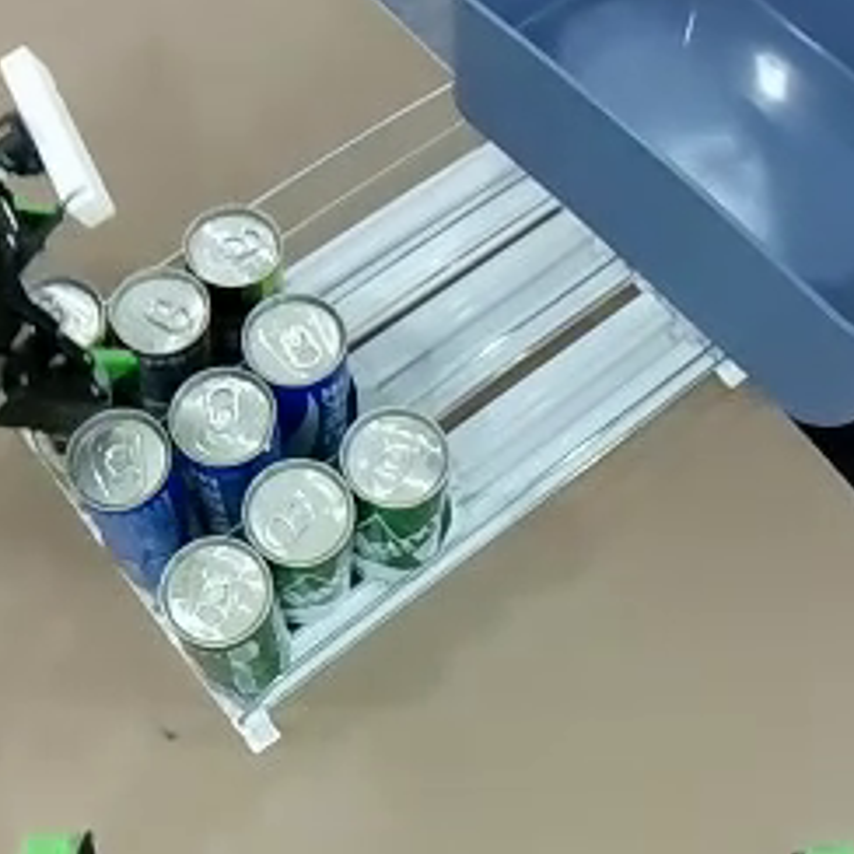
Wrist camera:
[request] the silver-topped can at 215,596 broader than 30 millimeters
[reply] Yep
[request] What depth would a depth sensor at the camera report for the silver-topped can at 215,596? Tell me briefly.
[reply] About 564 millimeters.
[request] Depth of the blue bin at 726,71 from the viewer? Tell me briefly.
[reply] Roughly 623 millimeters.
